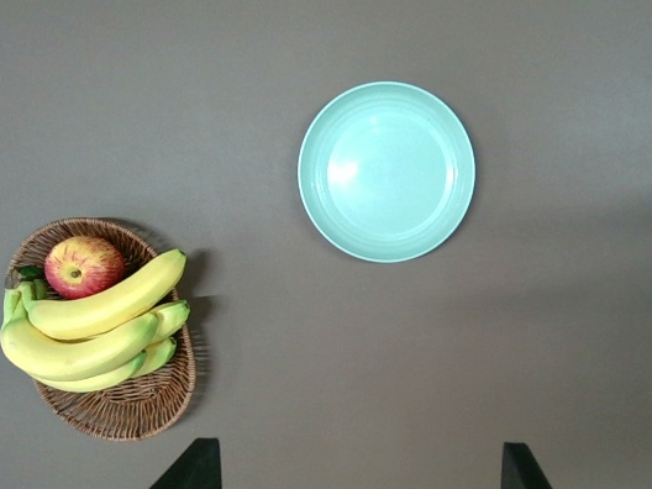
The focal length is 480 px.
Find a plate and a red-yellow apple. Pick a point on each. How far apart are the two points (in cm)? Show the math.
Plate: pixel (387, 153), depth ~ 55.0 cm
Red-yellow apple: pixel (83, 264), depth ~ 51.4 cm
Offset in the image plane ~ 35.3 cm
Depth offset = 55.0 - 51.4 = 3.6 cm
Straight-line distance = sqrt(offset in the image plane**2 + depth offset**2) = sqrt(35.3**2 + 3.6**2) = 35.5 cm
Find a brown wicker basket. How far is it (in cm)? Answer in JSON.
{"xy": [132, 411], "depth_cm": 60.6}
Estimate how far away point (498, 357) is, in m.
0.60
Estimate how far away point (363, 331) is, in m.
0.60
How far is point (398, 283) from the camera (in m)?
0.58
